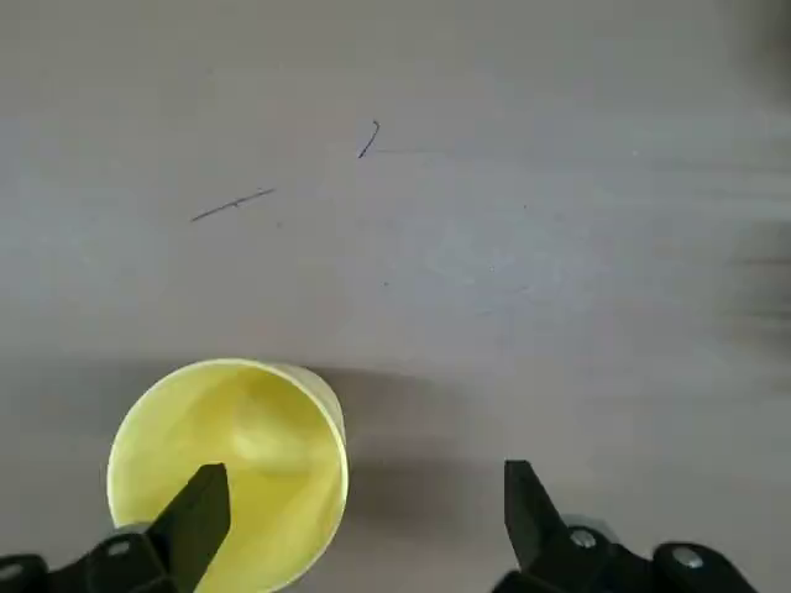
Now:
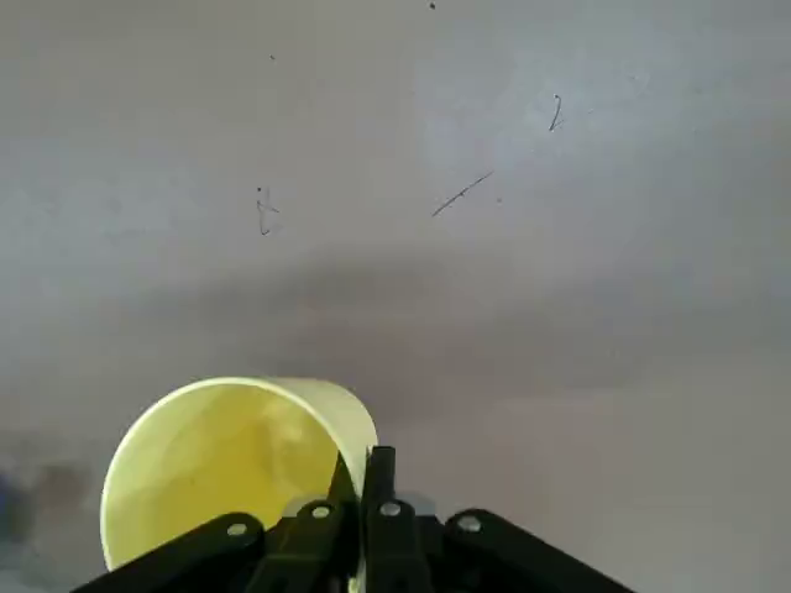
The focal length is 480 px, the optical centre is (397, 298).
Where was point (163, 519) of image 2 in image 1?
out of view
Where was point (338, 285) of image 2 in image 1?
[41, 278]
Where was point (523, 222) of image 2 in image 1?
[300, 260]
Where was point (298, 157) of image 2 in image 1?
[45, 103]
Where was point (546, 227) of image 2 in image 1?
[327, 274]
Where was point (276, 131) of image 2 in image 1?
[26, 64]
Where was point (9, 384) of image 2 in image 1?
out of view
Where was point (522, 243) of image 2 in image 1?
[292, 286]
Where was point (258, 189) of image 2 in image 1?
out of view
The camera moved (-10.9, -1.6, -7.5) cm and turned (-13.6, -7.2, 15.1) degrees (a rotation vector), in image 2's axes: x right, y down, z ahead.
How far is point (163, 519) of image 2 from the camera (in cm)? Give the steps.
Match in image 1: out of view, so can't triangulate
Estimated depth: about 15.8 cm
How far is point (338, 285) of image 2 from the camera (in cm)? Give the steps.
Match in image 1: (41, 278)
Lens distortion: small
With the camera's turn undone = (41, 278) rotated by (13.6, 7.2, -15.1) degrees = (114, 250)
Disparity in x = 114 - 338 = -224 px
Pixels from centre = 114 - 397 = -283 px
Depth = (focal length * move right - pixels from centre * move ahead) / disparity = (480 * (-10.9) - (-283) * (-7.5)) / (-224) = (-5232 - 2122.5) / (-224) = -7354.5 / (-224) = 32.8 cm
